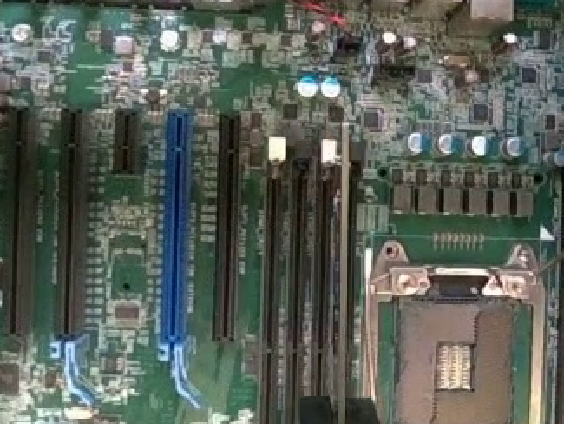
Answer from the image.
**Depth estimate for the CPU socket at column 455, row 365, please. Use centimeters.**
28.3 centimeters.

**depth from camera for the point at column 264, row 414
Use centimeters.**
About 27.7 centimeters from the camera.

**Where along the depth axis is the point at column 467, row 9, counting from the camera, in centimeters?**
Roughly 25.8 centimeters.

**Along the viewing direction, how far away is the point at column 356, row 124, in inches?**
I'd estimate 11.1 inches.

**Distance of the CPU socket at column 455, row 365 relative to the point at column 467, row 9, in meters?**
It's about 0.143 meters.

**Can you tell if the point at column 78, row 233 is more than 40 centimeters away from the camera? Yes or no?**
No

